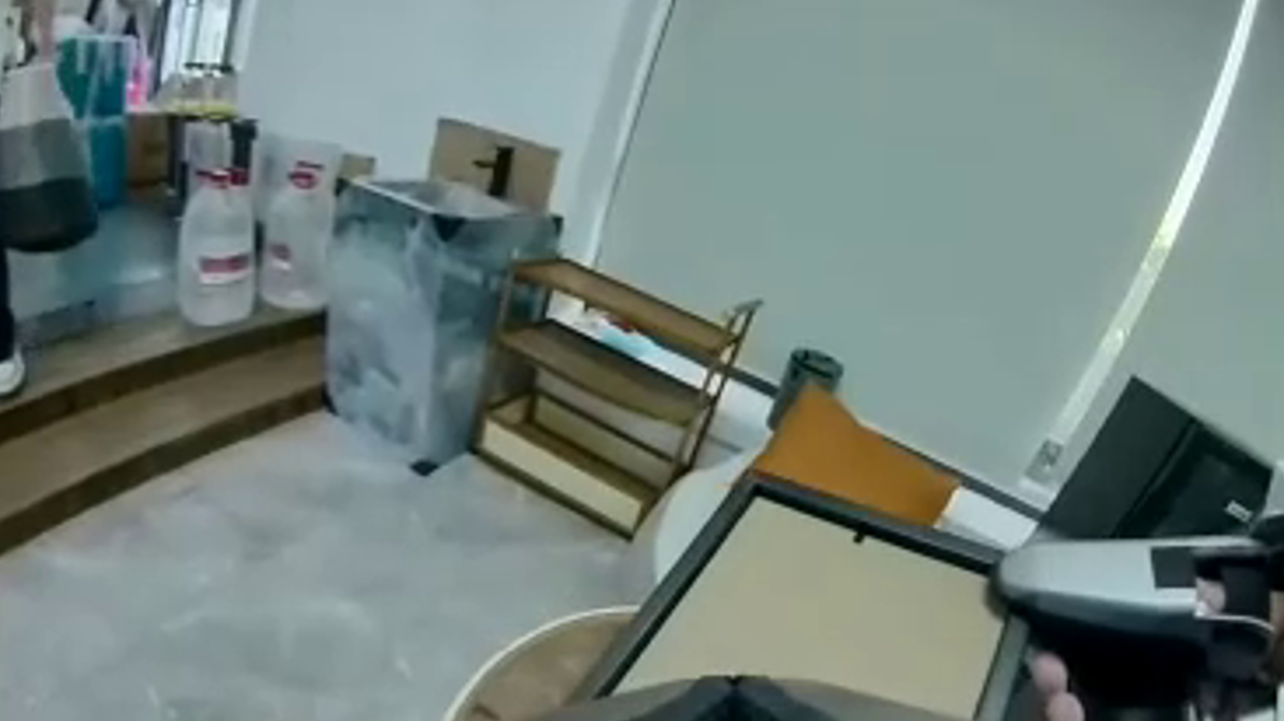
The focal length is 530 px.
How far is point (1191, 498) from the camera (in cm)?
78.9
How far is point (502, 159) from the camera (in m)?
1.533
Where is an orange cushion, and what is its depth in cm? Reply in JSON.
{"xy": [820, 449], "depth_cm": 144.1}
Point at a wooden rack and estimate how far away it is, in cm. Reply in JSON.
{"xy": [600, 428], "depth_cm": 180.2}
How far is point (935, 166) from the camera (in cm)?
142.3
